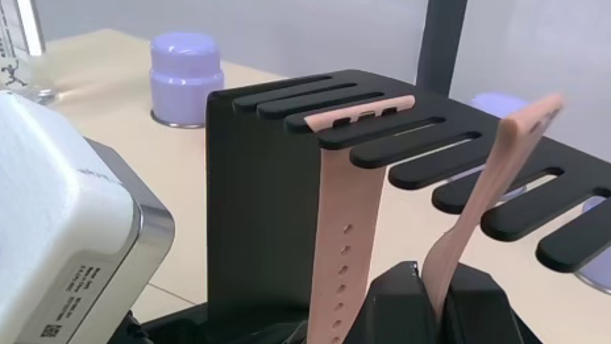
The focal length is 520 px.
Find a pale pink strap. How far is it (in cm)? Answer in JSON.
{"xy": [523, 127], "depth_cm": 6.5}
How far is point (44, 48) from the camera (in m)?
0.500
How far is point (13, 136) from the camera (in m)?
0.094
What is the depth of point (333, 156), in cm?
11.5
